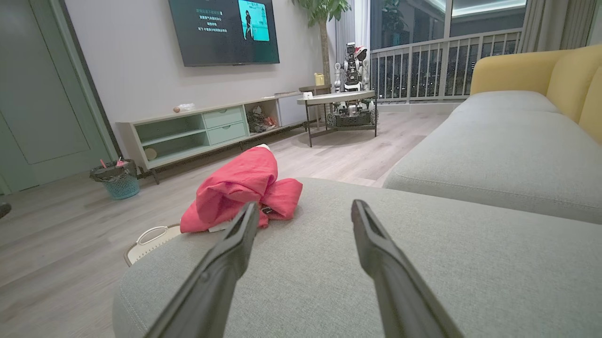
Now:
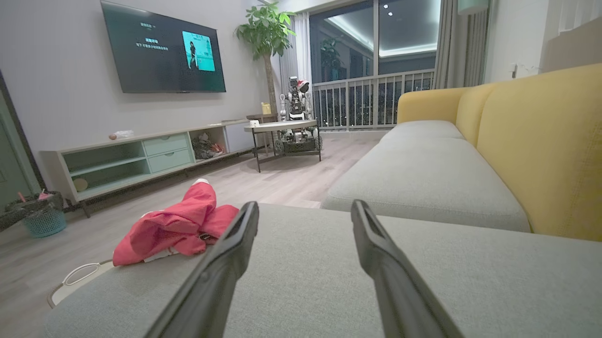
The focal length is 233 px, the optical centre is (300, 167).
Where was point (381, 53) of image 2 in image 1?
[454, 12]
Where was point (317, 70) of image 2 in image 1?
[376, 34]
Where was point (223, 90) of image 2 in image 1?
[276, 61]
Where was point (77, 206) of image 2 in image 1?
[148, 174]
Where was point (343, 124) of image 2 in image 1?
[403, 95]
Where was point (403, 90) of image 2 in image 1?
[480, 55]
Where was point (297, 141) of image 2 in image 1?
[351, 114]
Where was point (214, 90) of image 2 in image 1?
[268, 62]
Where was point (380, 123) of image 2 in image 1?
[447, 94]
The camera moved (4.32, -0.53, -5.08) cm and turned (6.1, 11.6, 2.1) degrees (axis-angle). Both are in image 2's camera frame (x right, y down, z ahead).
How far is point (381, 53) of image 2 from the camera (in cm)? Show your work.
Same point in image 1: (454, 12)
Lens distortion: small
Without the rotation = (454, 12) rotated by (-6.1, -11.6, -2.1) degrees = (383, 54)
Shift in x = 383 - 381 = 2 px, too small to triangulate
Depth: about 322.7 cm
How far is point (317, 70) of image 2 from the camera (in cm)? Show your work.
Same point in image 1: (376, 34)
Lens distortion: small
Without the rotation = (376, 34) rotated by (-6.1, -11.6, -2.1) degrees = (320, 68)
Shift in x = 320 - 317 = 3 px, too small to triangulate
Depth: about 373.9 cm
